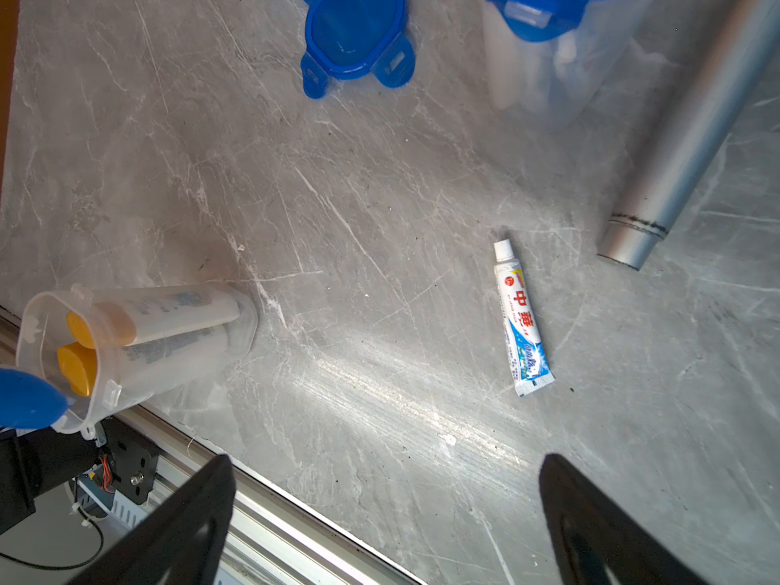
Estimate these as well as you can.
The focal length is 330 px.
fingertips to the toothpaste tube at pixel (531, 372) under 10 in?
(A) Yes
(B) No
(A)
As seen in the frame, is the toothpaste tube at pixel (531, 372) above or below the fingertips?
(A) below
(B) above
(B)
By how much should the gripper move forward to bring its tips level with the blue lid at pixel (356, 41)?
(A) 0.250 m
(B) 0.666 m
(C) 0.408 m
(A)
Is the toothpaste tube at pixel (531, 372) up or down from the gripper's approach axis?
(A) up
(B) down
(B)
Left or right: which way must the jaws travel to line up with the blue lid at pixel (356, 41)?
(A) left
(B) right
(A)
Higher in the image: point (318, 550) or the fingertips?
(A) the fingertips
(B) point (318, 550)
(A)
